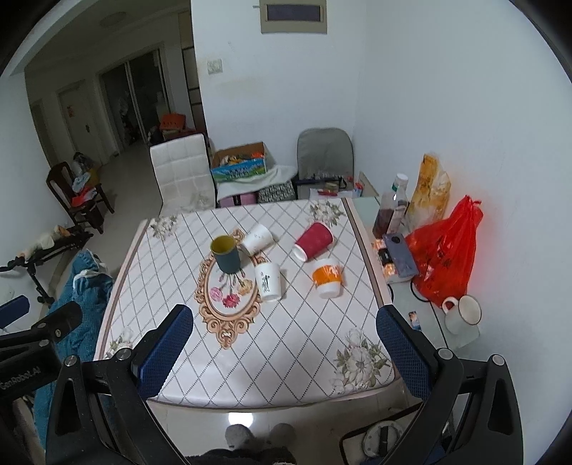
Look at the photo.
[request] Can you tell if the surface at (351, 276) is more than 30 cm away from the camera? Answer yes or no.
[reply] yes
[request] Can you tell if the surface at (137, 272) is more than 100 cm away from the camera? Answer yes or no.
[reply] no
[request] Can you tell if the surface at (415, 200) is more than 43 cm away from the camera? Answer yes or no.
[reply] yes
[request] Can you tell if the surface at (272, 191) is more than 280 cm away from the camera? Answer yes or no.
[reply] no
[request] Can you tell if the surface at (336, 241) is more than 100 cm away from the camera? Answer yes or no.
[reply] no
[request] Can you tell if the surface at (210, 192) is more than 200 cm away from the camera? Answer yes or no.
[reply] no
